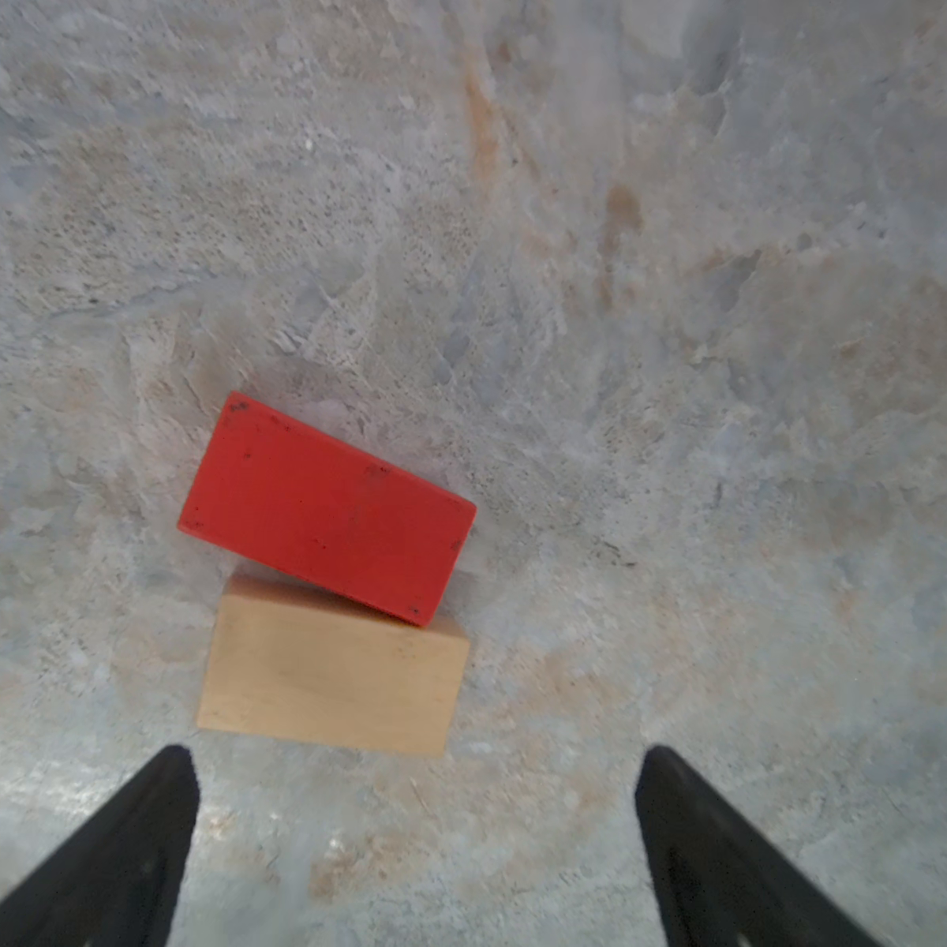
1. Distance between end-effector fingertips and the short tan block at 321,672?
1.5 inches
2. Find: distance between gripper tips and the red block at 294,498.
2.3 inches
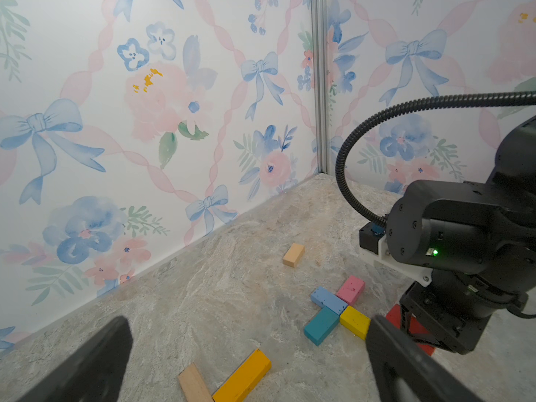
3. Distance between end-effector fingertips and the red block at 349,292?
16.7 inches
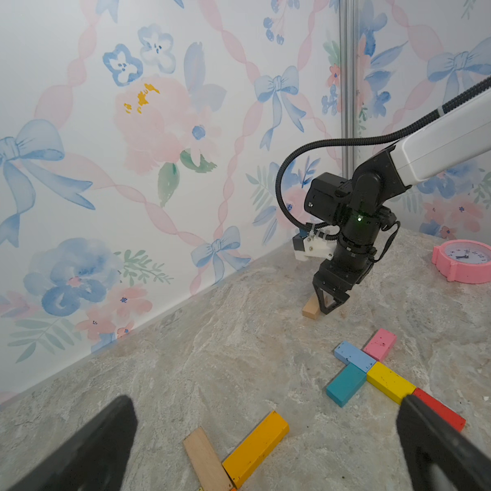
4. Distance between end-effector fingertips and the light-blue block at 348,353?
15.2 inches
